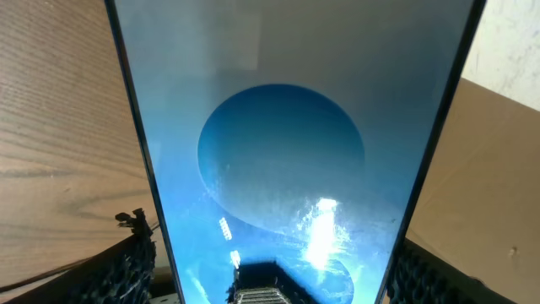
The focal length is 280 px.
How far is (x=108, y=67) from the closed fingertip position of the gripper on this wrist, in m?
0.21

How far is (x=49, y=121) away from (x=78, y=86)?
37 millimetres

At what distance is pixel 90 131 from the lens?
0.24 metres

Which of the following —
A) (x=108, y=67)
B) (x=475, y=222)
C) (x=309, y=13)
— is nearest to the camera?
(x=309, y=13)

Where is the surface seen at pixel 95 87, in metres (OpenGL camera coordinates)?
(-0.144, 0.053, -0.221)

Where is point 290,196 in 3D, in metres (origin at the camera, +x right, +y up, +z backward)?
(0.005, -0.013, -0.081)

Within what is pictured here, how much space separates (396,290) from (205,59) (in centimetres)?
9.3

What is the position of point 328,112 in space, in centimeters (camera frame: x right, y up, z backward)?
(1.5, 1.0, -7.1)

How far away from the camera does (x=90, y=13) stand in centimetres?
18.9

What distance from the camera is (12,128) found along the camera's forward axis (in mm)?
204

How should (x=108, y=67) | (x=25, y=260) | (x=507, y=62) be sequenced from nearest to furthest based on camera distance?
(x=108, y=67) < (x=25, y=260) < (x=507, y=62)

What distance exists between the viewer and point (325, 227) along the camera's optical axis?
8.5 centimetres

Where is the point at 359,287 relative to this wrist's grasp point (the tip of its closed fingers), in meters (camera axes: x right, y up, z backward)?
(0.032, -0.014, 0.000)

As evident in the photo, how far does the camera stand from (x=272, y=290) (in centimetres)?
9.7

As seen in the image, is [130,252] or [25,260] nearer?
[130,252]

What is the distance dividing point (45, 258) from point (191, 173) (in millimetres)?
334

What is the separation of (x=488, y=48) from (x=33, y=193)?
812 millimetres

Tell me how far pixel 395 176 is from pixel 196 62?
61mm

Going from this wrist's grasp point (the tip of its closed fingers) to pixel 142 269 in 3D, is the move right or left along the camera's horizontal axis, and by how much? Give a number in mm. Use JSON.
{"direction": "left", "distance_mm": 43}

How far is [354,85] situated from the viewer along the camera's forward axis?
68mm

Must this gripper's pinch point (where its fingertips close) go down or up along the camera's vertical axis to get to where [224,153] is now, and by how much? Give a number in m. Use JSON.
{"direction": "up", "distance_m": 0.033}

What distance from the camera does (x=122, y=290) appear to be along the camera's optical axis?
0.08 m

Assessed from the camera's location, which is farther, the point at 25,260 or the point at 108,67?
the point at 25,260

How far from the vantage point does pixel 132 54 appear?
6.7cm

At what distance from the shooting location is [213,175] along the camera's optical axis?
7.9 centimetres

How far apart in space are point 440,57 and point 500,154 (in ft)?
2.60

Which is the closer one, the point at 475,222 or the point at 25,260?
the point at 25,260
